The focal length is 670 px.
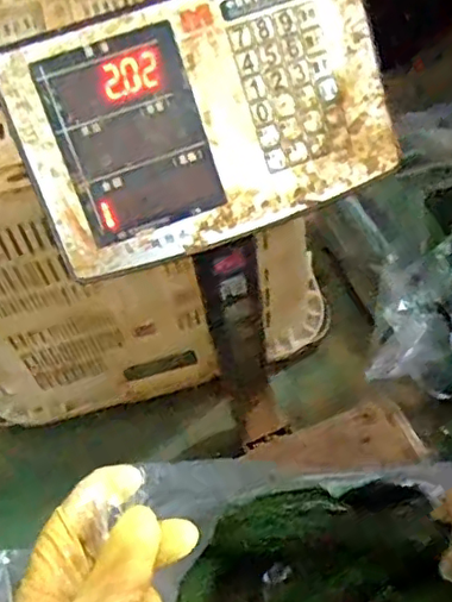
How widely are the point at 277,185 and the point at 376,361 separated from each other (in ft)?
1.25

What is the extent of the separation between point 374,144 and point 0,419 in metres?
0.62

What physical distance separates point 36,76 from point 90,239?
0.338ft

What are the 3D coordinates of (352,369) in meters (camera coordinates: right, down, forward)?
(0.171, 0.093, 0.901)

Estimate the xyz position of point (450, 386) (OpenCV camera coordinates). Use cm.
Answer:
(27.8, 10.6, 82.5)

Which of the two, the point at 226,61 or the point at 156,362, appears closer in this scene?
the point at 226,61

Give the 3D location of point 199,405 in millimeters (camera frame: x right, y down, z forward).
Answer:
(-36, 141, 894)

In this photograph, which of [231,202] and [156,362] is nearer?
[231,202]

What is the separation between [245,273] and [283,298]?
0.25m

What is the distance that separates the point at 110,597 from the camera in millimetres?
276

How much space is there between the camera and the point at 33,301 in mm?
716

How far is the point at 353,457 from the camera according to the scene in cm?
75.0

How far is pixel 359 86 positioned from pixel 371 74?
11mm

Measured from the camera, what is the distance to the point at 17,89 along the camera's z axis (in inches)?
16.88

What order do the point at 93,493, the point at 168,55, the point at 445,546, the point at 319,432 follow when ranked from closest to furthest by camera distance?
the point at 93,493 → the point at 168,55 → the point at 445,546 → the point at 319,432

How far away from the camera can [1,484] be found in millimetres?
883

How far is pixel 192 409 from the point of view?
0.90 metres

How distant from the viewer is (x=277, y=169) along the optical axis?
18.45 inches

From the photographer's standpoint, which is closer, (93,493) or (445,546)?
(93,493)

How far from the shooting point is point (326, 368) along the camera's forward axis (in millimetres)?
910

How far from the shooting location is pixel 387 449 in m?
0.75

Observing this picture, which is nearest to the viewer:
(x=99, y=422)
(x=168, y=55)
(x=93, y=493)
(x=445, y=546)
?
(x=93, y=493)

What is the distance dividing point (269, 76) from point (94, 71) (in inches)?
4.45
